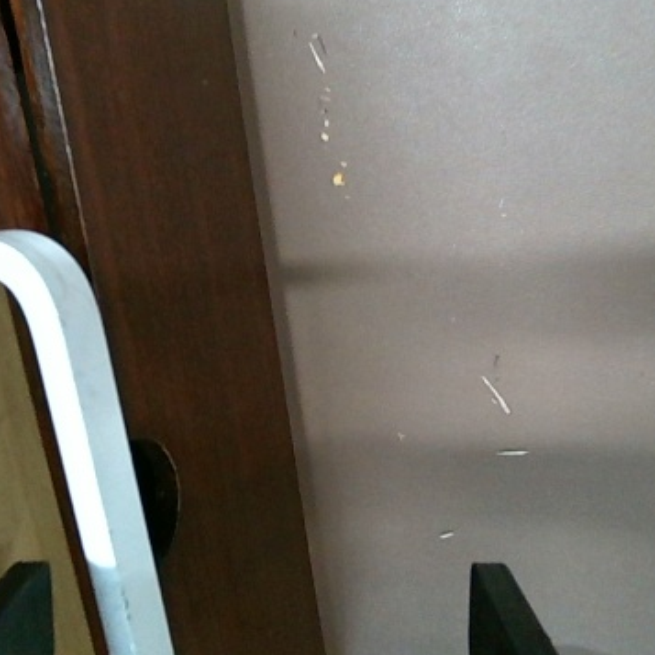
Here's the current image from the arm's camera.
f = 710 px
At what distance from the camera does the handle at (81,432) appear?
That's 134 millimeters.
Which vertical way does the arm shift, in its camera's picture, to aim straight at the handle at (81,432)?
Go up.
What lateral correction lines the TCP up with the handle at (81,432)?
It's 32 millimeters to the left.
